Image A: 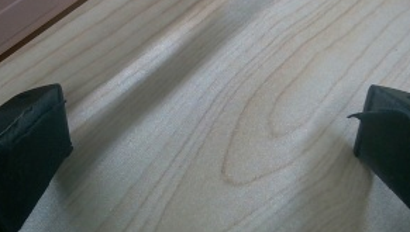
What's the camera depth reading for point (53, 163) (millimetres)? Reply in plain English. I'd estimate 77 mm.
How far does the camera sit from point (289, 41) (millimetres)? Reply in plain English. Close to 116 mm.
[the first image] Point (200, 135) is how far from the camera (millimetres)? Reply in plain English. Estimated at 101 mm.
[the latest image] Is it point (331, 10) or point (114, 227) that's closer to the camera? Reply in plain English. That's point (114, 227).
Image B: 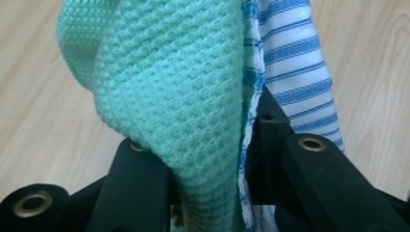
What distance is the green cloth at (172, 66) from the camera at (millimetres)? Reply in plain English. Maybe 73 mm.
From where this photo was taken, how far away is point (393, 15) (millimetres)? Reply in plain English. Approximately 286 mm.
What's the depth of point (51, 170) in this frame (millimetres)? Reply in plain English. 269 mm.
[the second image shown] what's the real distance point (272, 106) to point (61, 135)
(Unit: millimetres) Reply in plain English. Approximately 243 mm.
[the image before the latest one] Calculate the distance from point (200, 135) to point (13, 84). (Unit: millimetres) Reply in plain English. Around 68 mm, point to point.
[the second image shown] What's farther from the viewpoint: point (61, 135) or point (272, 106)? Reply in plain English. Point (61, 135), I'd say.
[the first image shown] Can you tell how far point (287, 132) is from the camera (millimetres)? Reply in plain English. About 103 mm from the camera.
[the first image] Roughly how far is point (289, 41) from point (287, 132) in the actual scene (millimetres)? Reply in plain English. I'd say 36 mm.
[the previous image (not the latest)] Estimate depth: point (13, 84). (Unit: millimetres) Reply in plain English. Maybe 103 mm.
